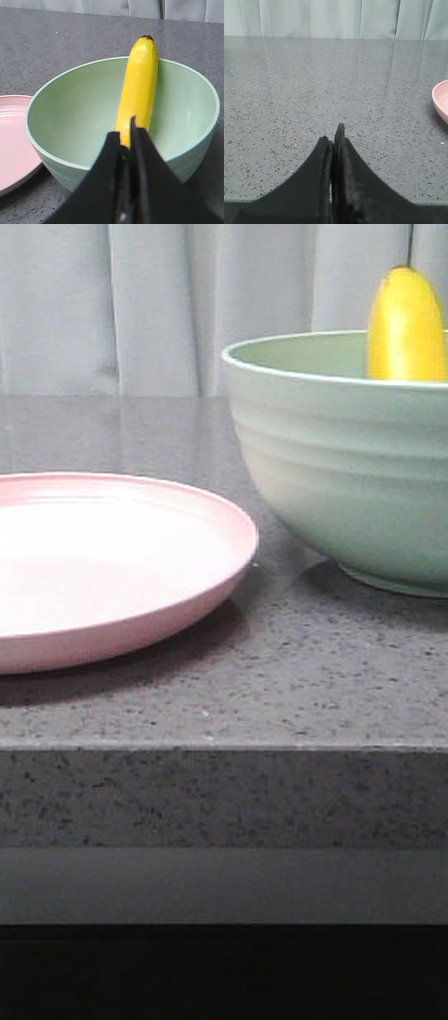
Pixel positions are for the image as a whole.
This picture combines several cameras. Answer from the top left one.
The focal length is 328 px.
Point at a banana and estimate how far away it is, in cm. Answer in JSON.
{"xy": [137, 87], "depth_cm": 38.0}
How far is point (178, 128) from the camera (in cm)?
39.8
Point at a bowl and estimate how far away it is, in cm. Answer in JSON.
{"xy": [77, 106], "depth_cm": 41.6}
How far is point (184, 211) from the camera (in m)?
0.067
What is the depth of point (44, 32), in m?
0.802
